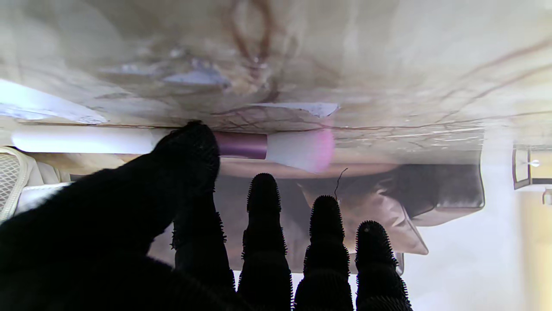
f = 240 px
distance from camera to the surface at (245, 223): 18.9 inches
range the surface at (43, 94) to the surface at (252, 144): 2.9 inches
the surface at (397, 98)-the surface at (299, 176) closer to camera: the surface at (397, 98)
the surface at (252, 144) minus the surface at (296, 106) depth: 1.8 inches
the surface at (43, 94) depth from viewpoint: 2.4 inches
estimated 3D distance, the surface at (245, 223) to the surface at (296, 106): 17.1 inches
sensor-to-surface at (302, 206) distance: 18.8 inches
